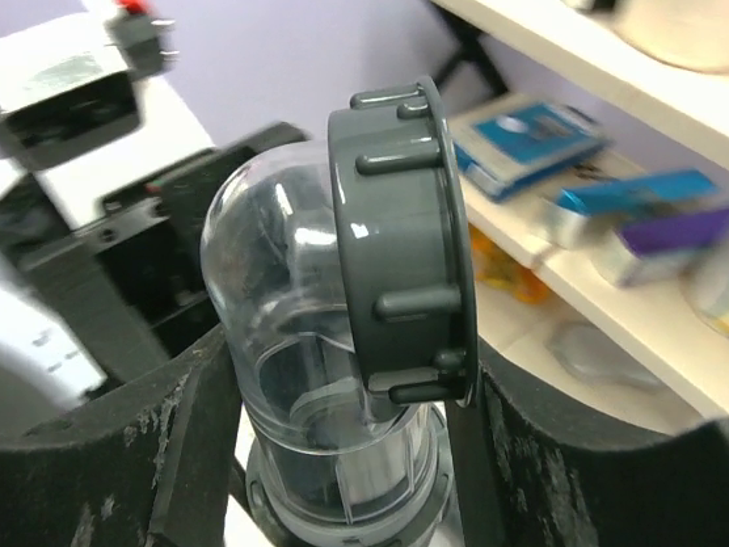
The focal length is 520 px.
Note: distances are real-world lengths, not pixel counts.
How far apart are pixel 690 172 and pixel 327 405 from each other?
0.587 m

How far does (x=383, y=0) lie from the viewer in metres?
0.608

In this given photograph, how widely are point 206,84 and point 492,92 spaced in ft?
1.282

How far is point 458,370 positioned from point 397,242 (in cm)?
2.7

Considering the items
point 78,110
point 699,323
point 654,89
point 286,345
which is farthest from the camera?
point 699,323

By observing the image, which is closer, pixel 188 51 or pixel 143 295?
pixel 143 295

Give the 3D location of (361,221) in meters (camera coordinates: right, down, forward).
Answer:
(-0.001, -0.009, 0.090)

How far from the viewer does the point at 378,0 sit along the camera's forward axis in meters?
0.606

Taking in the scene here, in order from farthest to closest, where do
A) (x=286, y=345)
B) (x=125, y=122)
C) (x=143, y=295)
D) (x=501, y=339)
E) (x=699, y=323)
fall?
1. (x=501, y=339)
2. (x=699, y=323)
3. (x=143, y=295)
4. (x=125, y=122)
5. (x=286, y=345)

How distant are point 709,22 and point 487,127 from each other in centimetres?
27.1

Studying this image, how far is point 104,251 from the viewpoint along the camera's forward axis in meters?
0.190

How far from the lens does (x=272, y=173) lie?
10.9 cm

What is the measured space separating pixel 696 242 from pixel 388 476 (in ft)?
1.603

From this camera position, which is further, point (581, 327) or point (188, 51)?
point (581, 327)

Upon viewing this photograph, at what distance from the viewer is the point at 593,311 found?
1.650 feet

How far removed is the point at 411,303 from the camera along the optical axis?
0.089 meters

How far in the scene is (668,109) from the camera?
360 mm

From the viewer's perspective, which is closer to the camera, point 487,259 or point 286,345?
point 286,345

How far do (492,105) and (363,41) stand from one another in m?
0.183

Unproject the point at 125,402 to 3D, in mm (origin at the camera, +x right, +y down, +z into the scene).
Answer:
(-41, 22, 88)

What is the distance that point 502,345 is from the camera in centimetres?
70.3

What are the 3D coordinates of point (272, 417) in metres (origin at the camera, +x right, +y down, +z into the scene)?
(-0.023, 0.035, 0.126)

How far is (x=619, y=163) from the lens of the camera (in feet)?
2.085
